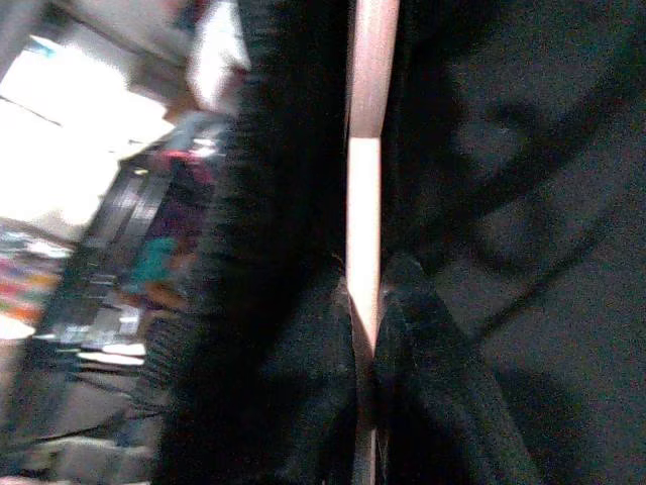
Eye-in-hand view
1. How far off is the point at <380, 21> from whoever took this picture in cm? No need to be exact.
Roughly 7 centimeters.
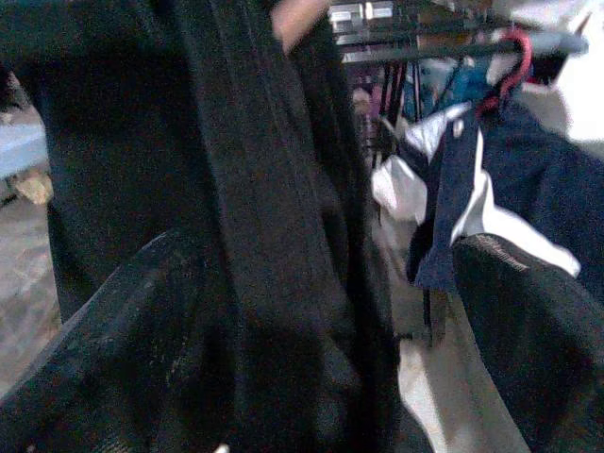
2. How far off is the point at <422, 131> from whoever took this picture in cm? No need to be exact.
Roughly 53 centimeters.
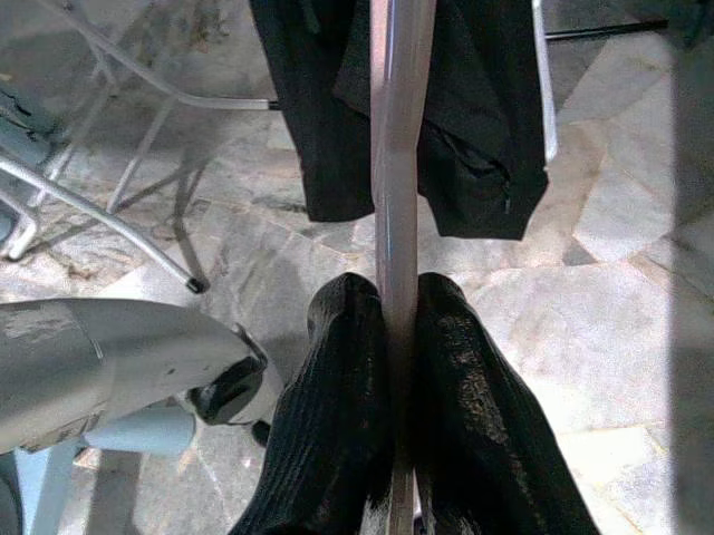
3. How far off is the point at <58, 377> from whoever took this picture in cm? No need to be exact.
Roughly 26 centimeters.
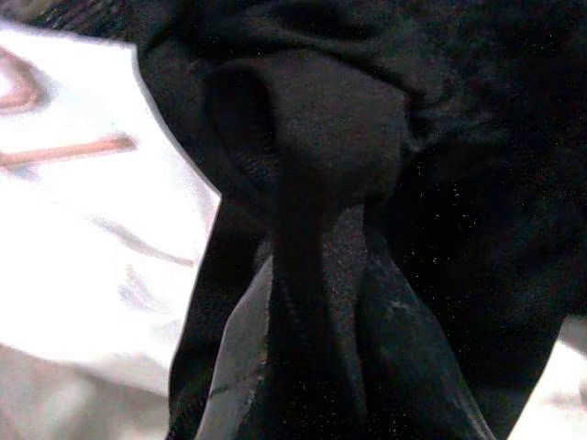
4. How far off is the point at <21, 81> from whoever took this picture in cm? No need to be exact.
Roughly 20 centimeters.
